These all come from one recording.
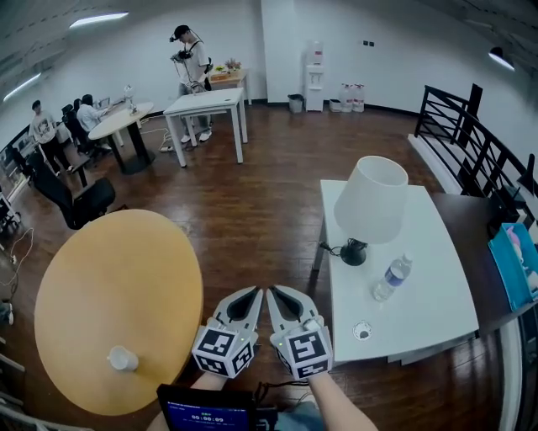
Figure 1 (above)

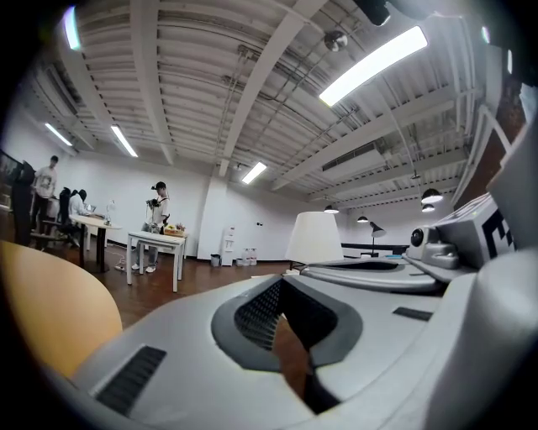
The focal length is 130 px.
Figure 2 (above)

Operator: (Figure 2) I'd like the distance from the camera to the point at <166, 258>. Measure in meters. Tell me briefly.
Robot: Somewhere near 2.45 m.
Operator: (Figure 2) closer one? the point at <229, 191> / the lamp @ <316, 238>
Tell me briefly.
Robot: The lamp @ <316, 238> is nearer.
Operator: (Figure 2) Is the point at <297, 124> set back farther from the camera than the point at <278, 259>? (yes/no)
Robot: No.
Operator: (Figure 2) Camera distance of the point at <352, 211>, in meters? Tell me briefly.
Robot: Looks like 5.41 m.
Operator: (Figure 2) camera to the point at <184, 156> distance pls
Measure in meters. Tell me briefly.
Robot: I'd say 3.03 m.
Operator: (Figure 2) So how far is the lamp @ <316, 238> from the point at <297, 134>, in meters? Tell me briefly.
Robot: Estimated: 2.40 m.
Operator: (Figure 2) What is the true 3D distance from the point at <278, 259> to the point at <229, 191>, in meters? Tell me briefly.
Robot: approx 2.86 m
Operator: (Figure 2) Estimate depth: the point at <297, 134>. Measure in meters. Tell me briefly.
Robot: Maybe 2.18 m.
